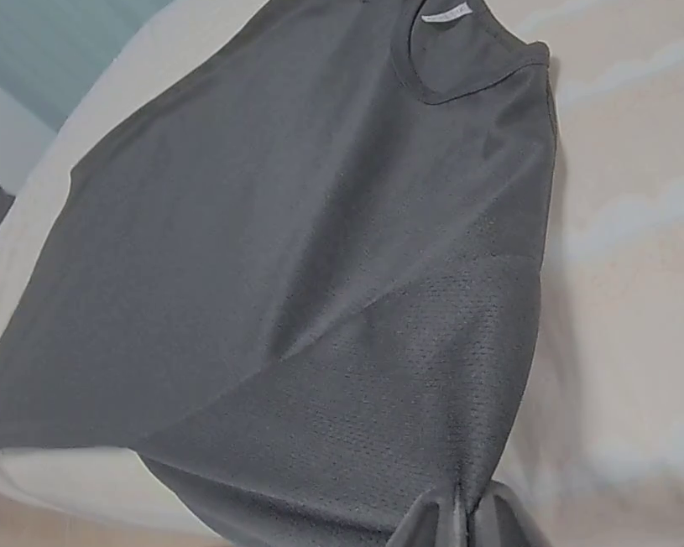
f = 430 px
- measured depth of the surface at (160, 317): 10.4 in
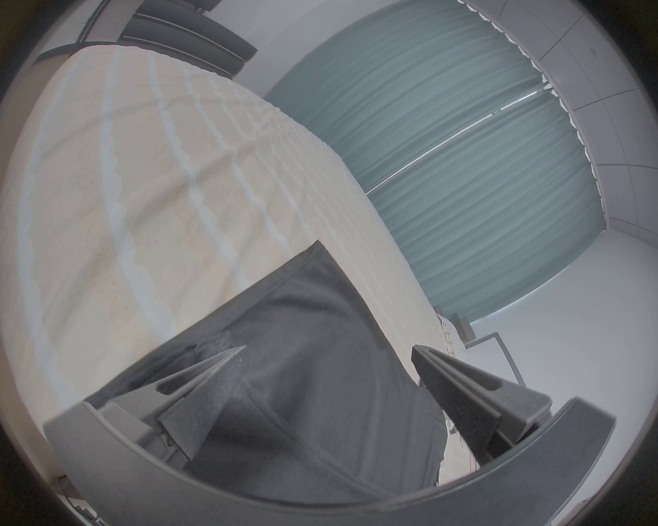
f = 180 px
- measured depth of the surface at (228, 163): 7.5 in
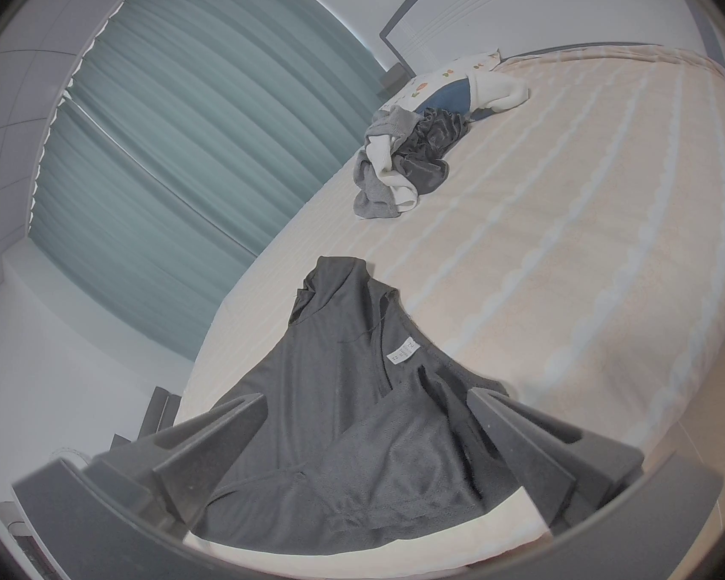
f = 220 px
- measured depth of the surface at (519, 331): 6.0 in
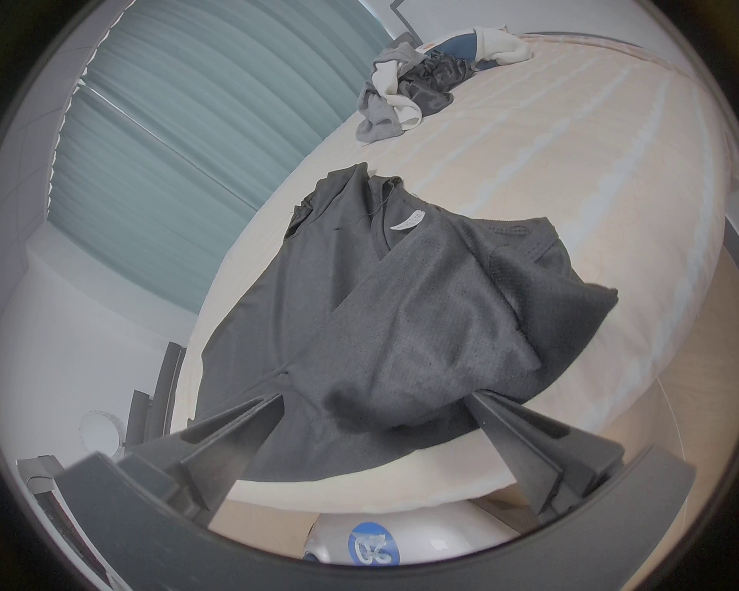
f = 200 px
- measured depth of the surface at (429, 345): 3.7 in
